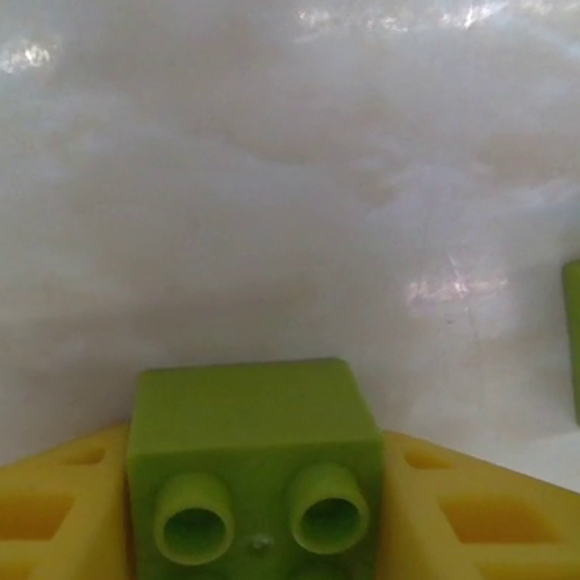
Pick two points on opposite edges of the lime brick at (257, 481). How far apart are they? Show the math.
True span ≈ 3.1 cm
Endpoints: (128, 481), (382, 481)
Apparent span = 382 - 128 = 254 px
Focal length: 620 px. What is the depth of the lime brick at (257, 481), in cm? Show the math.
Depth = focal length × true span / apparent span = 620 × 3.1 / 254 = 7.6 cm
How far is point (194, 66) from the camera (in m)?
0.078
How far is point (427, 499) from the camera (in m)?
0.069
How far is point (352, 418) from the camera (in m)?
0.079
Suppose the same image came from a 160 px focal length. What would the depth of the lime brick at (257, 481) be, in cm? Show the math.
Depth = focal length × true span / apparent span = 160 × 3.1 / 254 = 2.0 cm
